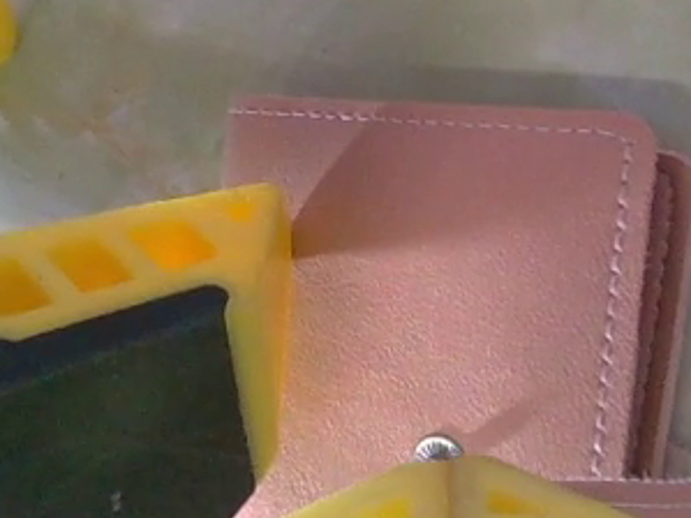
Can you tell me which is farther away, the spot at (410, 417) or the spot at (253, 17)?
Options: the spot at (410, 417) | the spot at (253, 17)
the spot at (253, 17)
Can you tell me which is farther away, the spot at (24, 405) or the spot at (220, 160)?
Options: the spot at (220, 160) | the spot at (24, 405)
the spot at (220, 160)
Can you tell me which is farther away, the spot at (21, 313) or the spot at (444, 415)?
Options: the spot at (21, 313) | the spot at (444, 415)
the spot at (444, 415)
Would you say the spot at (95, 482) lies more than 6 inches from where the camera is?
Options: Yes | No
No
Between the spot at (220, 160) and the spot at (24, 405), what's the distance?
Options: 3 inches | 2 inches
3 inches
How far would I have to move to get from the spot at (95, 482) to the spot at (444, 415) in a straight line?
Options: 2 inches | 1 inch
2 inches
